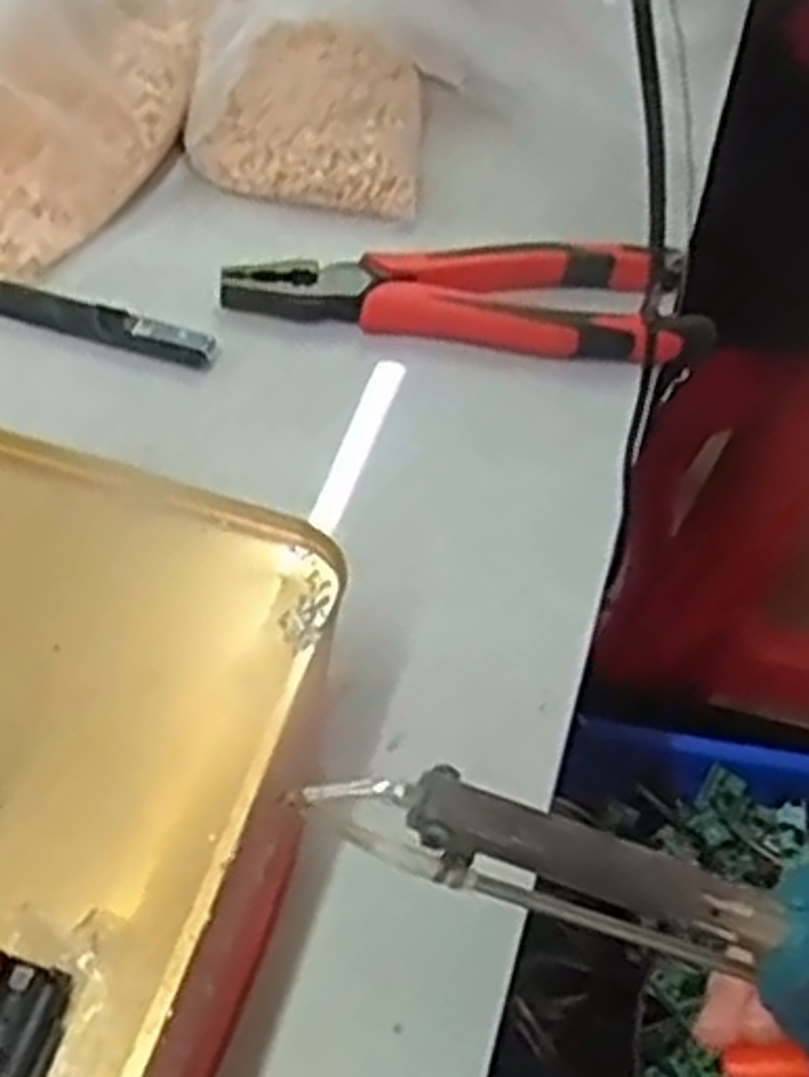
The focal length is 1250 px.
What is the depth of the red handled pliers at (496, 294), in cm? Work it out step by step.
Edge pixels: (219, 303), (706, 321)
Physical size across the line of sight ~ 20.4 cm
Apparent size = sqrt((706 - 219)**2 + (321 - 303)**2) = 487 px
Distance from the camera = focal length * physical size / apparent size = 1250 * 20.4 / 487 = 52.4 cm
